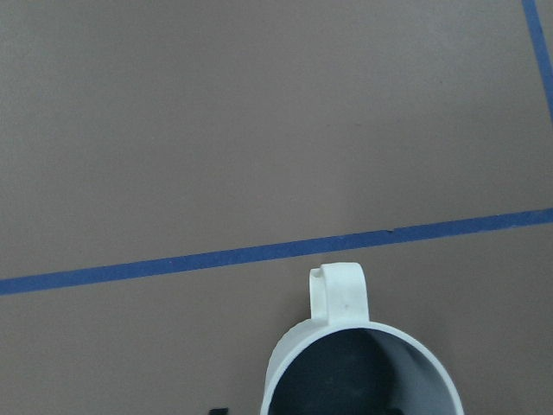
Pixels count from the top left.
Operator: the depth at the surface at <54, 27>?
Robot: About 28.6 centimetres.
Operator: Where in the image do you see the cup, and how far from the camera (in centimeters)?
Robot: <339, 298>, 21.0 centimetres
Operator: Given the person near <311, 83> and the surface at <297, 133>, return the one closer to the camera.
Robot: Not found.
